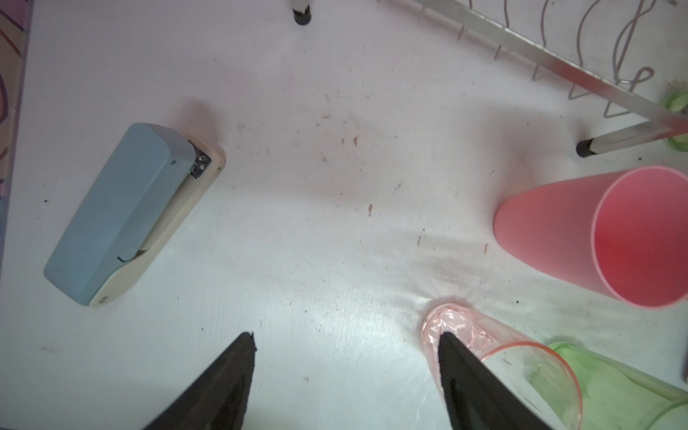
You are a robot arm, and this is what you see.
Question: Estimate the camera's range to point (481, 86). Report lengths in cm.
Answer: About 24.0 cm.

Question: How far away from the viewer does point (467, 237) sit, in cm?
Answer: About 24.1 cm.

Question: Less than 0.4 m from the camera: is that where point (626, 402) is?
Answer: Yes.

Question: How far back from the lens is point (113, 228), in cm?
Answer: About 16.9 cm.

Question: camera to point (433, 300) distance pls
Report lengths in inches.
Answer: About 9.5 in.

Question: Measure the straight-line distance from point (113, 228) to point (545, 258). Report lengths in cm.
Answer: About 31.2 cm.

